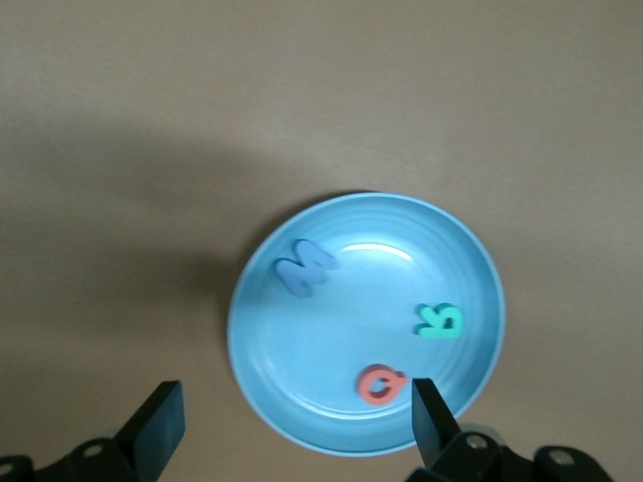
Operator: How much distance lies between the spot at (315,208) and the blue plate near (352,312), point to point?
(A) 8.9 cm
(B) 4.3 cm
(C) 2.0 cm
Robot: A
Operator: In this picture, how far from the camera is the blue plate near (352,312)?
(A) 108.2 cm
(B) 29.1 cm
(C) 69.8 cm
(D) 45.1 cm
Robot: B
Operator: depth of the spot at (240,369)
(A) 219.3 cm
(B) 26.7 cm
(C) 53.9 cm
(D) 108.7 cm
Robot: B
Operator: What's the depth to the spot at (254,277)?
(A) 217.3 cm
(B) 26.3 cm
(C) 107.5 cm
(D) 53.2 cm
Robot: B
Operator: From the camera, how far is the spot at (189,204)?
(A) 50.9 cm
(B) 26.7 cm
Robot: B
